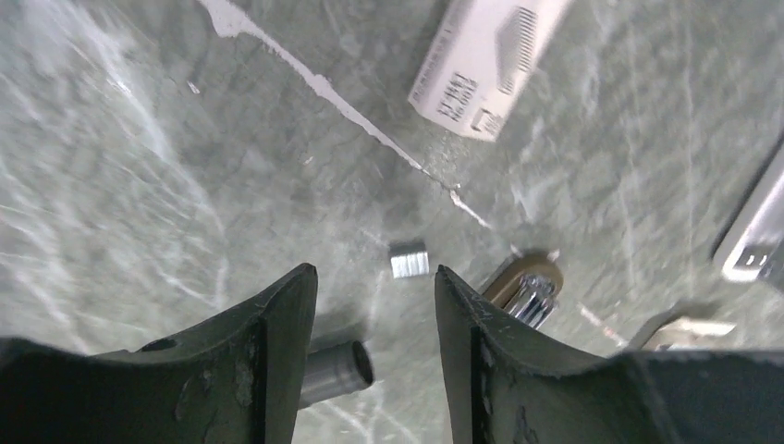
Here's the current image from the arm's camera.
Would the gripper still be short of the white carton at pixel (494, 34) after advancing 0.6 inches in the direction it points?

yep

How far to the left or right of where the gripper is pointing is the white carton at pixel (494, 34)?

35 millimeters right

